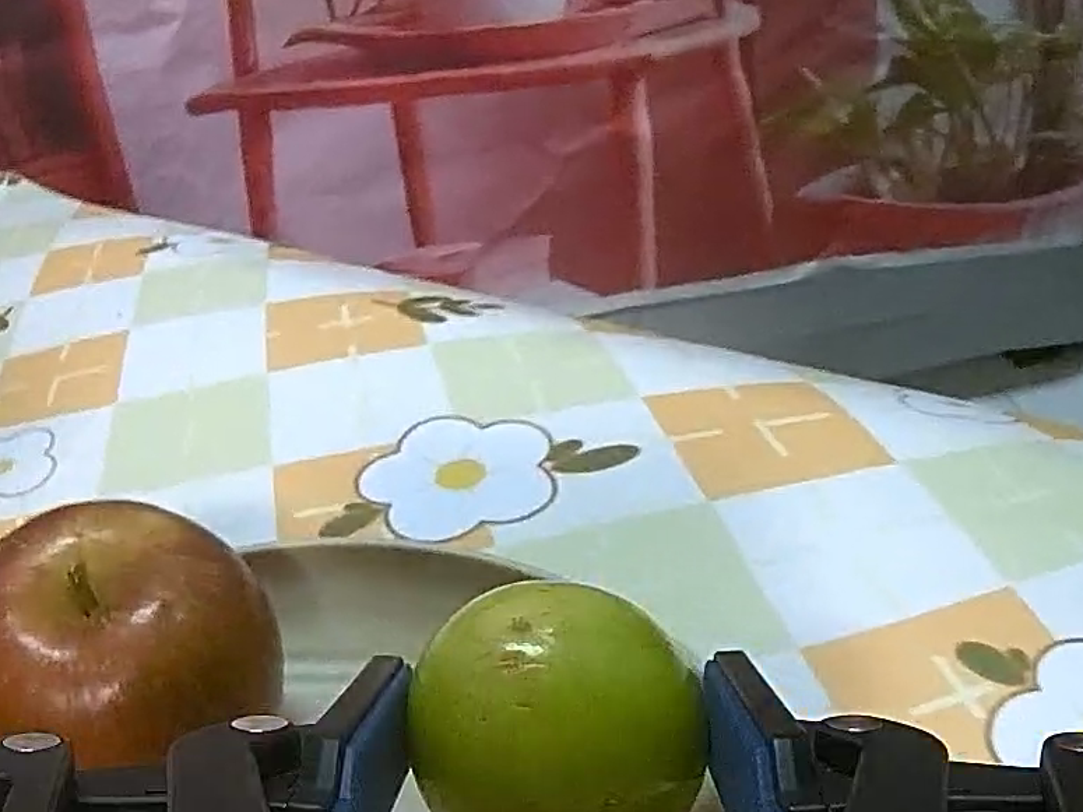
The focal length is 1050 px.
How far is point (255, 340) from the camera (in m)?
0.36
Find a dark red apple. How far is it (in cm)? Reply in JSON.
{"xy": [105, 625], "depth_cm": 16.4}
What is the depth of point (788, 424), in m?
0.29
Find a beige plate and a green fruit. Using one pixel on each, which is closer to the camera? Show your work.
Beige plate: pixel (345, 600), depth ~ 21.5 cm
Green fruit: pixel (555, 726), depth ~ 11.9 cm
Comparison: 11.9 < 21.5
Closer to the camera: green fruit
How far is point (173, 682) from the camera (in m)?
0.16
